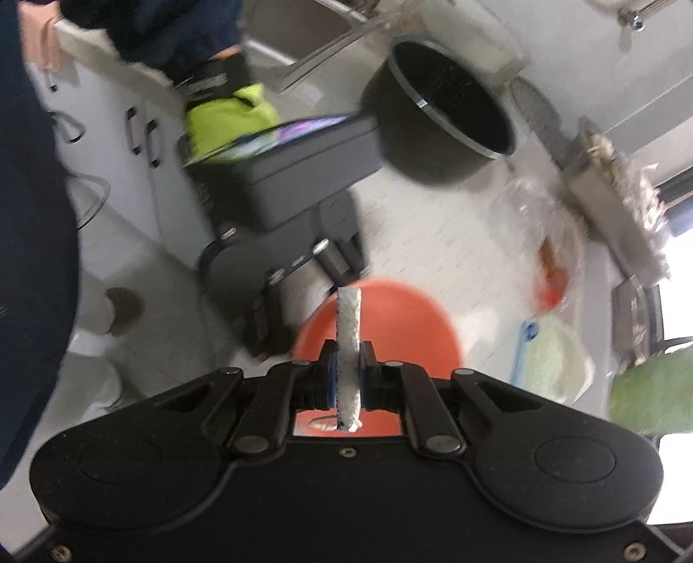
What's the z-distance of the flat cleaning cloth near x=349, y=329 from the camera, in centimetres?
12
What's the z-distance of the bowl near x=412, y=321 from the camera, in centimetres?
25
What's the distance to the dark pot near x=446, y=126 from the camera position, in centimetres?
29
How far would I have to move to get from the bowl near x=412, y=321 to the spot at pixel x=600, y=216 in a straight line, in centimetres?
42
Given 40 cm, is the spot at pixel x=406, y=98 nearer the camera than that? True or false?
true
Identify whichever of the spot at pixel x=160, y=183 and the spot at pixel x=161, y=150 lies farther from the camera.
spot at pixel x=160, y=183
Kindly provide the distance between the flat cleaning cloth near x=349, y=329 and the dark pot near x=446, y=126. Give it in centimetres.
27
